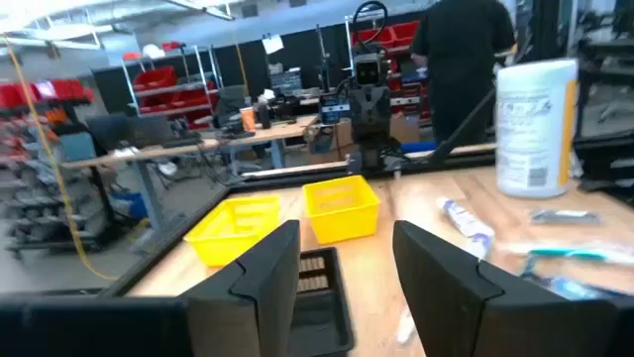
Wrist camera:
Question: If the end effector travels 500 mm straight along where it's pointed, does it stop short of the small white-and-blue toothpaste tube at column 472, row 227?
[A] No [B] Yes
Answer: [A]

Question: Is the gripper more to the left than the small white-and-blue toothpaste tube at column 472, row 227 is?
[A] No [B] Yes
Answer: [B]

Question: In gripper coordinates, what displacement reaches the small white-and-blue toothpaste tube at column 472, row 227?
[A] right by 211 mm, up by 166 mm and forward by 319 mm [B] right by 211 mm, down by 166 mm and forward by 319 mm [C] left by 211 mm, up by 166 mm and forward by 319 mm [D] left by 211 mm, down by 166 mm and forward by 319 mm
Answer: [B]

